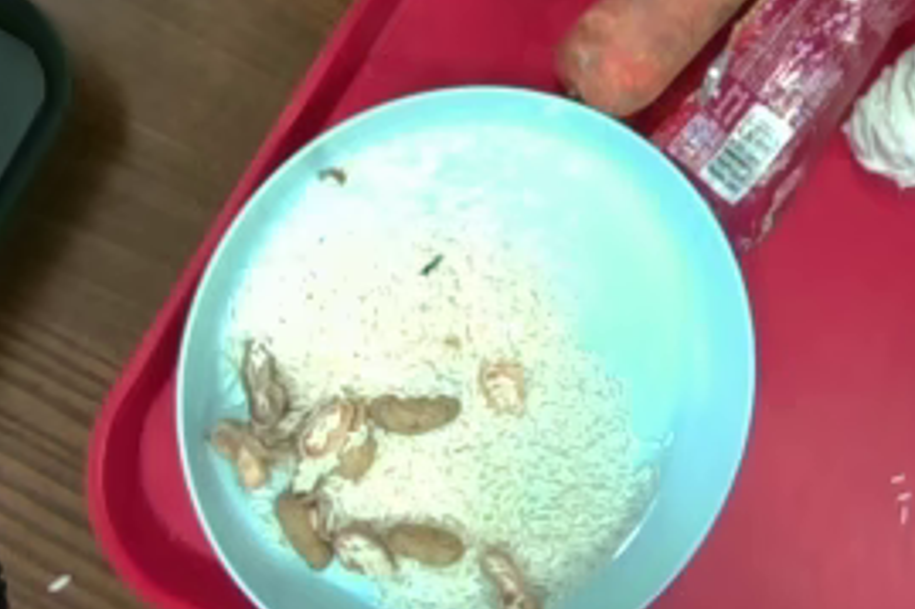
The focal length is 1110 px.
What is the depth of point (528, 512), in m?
0.361
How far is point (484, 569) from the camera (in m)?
0.355
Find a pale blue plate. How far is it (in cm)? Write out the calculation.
Position in the image: (610, 209)
Endpoints: (178, 386), (753, 386)
Size in the image = 753 - 178 = 575 px
Physical size ≈ 18.4 cm
Distance = focal length * physical size / size in the image = 1110 * 18.4 / 575 = 35.5 cm
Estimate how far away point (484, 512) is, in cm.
35.6
